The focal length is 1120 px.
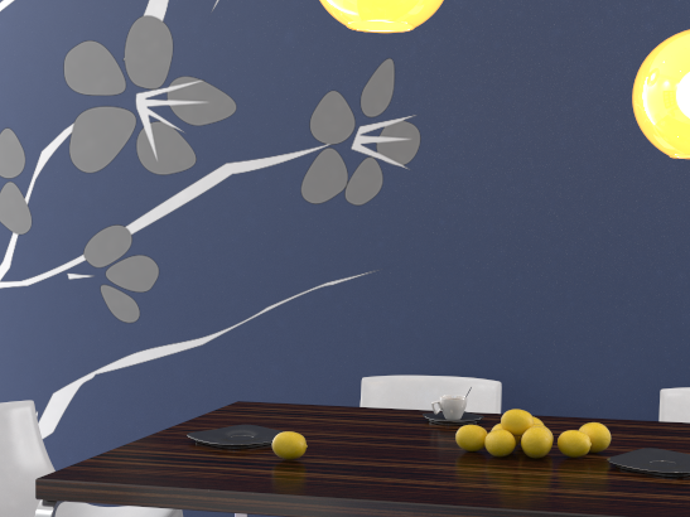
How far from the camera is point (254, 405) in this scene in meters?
3.53

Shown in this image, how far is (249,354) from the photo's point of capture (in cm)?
464

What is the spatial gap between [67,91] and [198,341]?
119cm

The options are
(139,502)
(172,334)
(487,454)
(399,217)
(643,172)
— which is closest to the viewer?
(139,502)

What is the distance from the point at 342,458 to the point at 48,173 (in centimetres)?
263

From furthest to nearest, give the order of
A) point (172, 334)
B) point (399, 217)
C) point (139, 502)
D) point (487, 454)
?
point (172, 334) > point (399, 217) > point (487, 454) > point (139, 502)

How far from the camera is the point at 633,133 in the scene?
13.6 feet

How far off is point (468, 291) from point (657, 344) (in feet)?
2.49

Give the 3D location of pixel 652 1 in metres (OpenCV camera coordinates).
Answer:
(1.15, -0.96, 4.11)

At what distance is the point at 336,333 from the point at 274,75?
1072mm

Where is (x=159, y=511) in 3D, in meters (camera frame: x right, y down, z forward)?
(-0.54, 0.74, 3.35)

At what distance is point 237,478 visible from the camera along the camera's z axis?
99.5 inches

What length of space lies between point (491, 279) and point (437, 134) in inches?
23.9

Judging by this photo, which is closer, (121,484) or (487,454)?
(121,484)

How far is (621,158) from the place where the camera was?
4.17 metres

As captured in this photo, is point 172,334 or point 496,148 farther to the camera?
point 172,334

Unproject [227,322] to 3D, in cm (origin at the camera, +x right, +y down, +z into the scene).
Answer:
(-48, 26, 467)

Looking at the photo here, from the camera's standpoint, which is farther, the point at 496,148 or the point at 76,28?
the point at 76,28

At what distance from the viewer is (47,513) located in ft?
8.34

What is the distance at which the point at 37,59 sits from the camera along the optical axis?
4.89 metres

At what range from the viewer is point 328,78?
14.8 ft

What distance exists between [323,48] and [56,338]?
1.68 metres

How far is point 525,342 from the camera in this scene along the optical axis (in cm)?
429
